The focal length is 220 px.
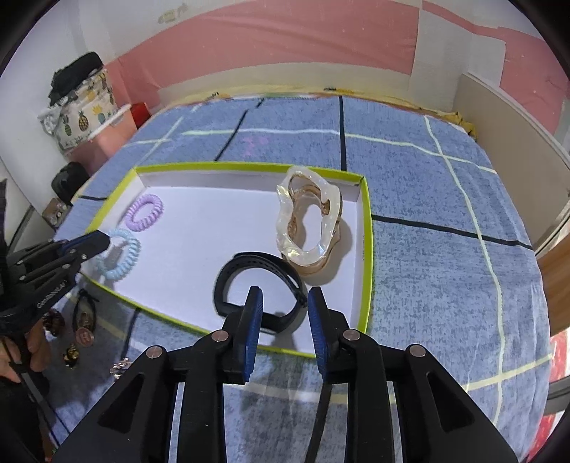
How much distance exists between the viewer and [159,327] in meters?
0.144

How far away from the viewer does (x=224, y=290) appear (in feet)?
0.529

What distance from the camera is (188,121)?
36.2 cm

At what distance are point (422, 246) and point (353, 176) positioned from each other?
90 mm

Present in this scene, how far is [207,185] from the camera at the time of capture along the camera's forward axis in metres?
0.228

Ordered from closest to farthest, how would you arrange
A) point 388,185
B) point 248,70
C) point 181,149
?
point 388,185, point 181,149, point 248,70

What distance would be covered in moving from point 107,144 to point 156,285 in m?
1.355

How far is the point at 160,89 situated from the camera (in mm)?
1183

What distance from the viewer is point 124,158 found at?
0.321m

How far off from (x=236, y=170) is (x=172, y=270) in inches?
4.46

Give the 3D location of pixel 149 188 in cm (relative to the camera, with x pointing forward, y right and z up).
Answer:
(24.5, -17.7, 6.7)

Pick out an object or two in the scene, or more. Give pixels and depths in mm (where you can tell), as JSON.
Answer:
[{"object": "blue checked bedcover", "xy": [428, 249], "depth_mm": 170}, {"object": "round charm", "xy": [84, 337]}]

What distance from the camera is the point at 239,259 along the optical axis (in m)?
0.161

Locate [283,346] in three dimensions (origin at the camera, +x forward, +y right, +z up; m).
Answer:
(0.135, 0.000, -0.072)

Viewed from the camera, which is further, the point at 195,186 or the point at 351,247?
the point at 195,186

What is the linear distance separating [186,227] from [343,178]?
0.508 feet

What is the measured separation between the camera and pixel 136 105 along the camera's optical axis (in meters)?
1.096

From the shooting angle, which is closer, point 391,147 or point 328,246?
point 328,246
